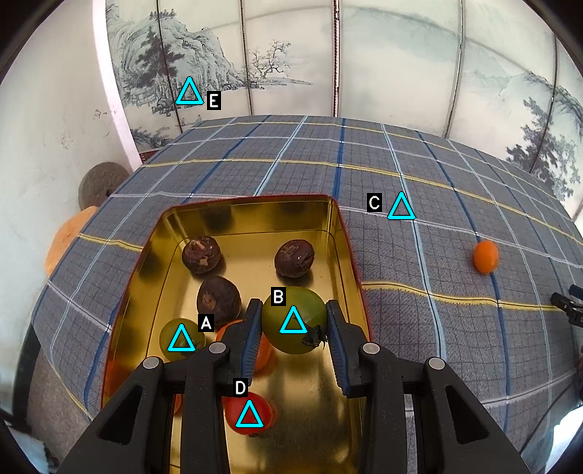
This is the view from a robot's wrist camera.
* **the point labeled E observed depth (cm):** 93.5
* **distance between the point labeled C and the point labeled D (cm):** 28.3
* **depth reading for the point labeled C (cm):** 27.0
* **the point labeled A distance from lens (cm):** 13.5
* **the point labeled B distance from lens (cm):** 9.9
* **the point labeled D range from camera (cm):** 10.7
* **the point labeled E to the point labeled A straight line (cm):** 133.2
